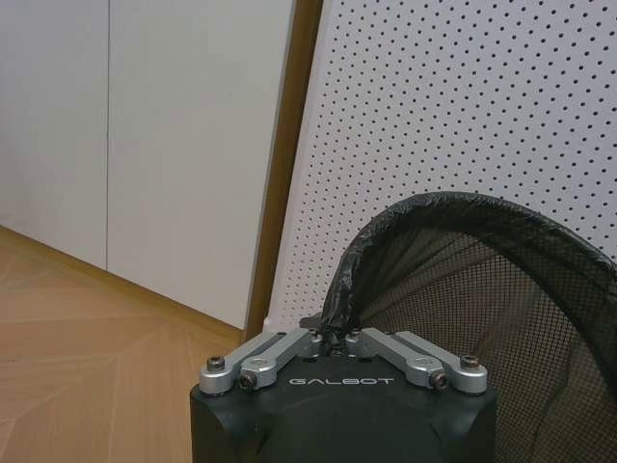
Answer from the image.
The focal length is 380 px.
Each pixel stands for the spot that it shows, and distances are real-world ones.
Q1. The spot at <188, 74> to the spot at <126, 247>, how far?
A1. 42.3 cm

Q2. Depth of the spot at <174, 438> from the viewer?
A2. 62.8 cm

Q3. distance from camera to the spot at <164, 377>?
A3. 74.6 cm

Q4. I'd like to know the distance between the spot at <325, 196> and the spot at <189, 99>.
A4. 33.0 cm

